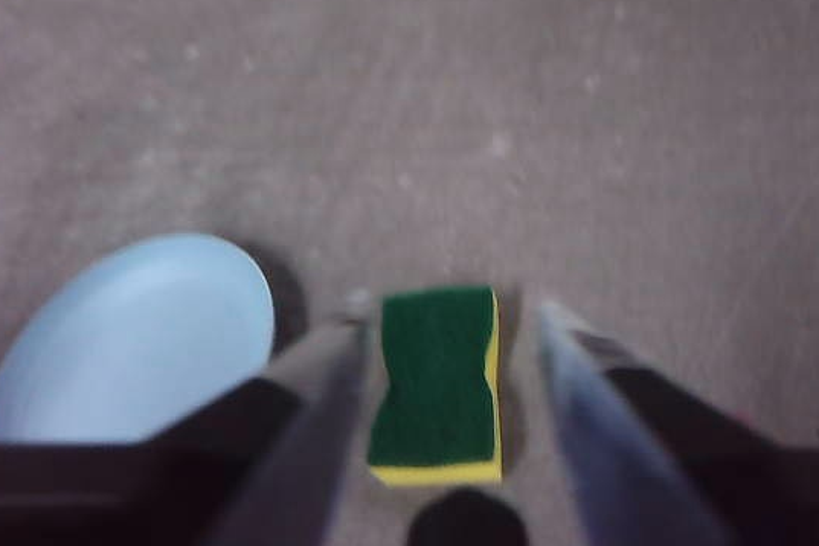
1. How far into the scene is the sponge, counting from the camera?
0.35 meters
2. What horizontal-and-vertical displacement aligns the gripper with the sponge?
left 0.01 meters, then down 0.18 meters
